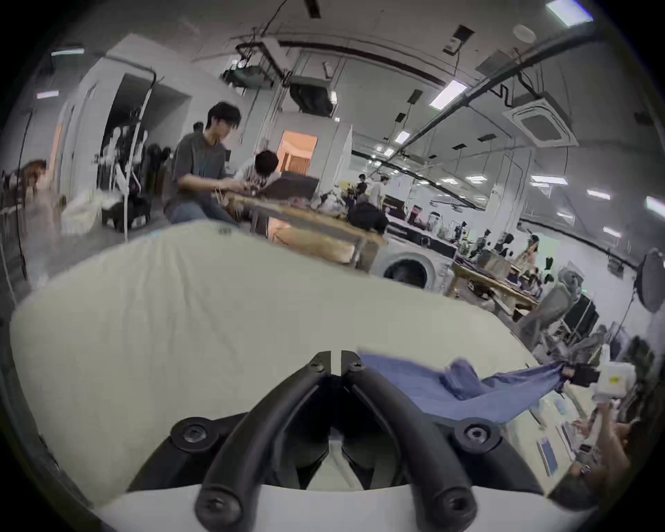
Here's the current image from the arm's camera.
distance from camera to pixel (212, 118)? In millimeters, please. 906 mm or so.
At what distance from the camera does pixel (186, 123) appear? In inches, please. I'd say 105.7 in.
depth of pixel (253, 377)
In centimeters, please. Its depth is about 29.3 cm.
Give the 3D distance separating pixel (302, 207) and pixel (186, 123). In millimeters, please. About 4255 mm.
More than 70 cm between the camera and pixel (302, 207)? Yes.
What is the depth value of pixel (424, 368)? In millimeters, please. I'd estimate 439 mm.
